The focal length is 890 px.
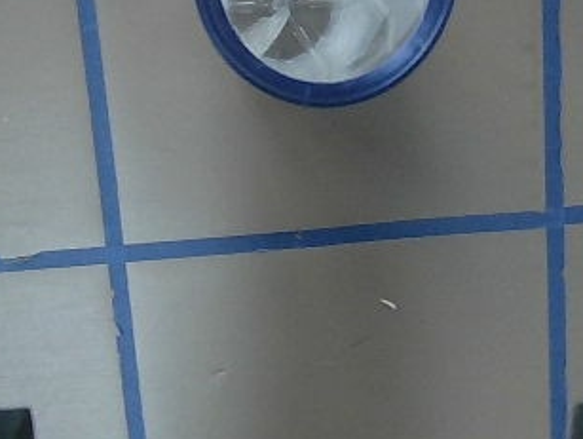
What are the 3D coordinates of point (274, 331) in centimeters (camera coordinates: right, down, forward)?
(-1.0, 6.2, 49.5)

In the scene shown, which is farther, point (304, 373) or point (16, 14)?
point (304, 373)

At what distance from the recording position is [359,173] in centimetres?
47.9

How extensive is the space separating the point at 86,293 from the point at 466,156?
21.9cm

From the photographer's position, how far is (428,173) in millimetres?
481

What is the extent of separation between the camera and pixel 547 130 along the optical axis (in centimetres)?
48.0

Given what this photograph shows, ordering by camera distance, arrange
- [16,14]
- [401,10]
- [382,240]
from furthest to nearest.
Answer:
[382,240]
[16,14]
[401,10]

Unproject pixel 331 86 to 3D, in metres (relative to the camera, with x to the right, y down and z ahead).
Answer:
(0.016, -0.055, 0.366)

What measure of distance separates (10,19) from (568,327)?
345 millimetres

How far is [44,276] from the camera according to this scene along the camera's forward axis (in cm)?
48.0

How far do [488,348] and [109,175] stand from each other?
231 millimetres

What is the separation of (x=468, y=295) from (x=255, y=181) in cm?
13.4

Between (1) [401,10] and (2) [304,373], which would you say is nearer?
(1) [401,10]

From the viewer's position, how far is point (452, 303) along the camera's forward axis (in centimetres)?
49.8

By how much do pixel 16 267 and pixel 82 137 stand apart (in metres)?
0.081

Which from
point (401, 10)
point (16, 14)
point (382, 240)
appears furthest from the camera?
point (382, 240)

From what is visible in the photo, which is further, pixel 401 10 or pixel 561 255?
pixel 561 255

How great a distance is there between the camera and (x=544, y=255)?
495 mm

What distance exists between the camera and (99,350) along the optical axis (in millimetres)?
491

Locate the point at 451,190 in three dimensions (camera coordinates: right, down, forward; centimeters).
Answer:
(8.5, -1.5, 48.4)

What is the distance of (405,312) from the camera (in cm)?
49.7

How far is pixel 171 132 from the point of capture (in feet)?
1.535

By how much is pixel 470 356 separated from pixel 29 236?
0.252 meters
